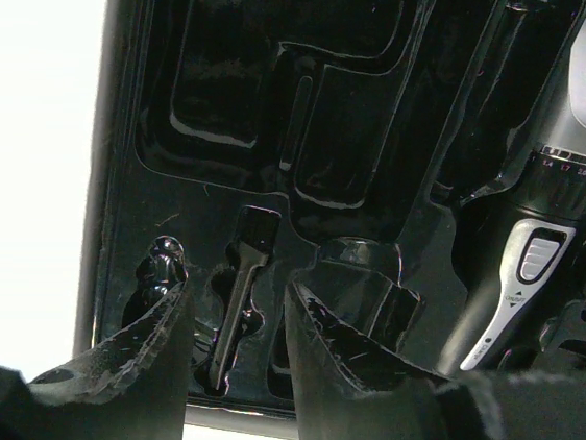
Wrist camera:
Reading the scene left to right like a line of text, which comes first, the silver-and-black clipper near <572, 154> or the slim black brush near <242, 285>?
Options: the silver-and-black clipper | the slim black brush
the slim black brush
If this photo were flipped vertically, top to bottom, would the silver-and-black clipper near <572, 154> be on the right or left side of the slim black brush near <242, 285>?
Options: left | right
right
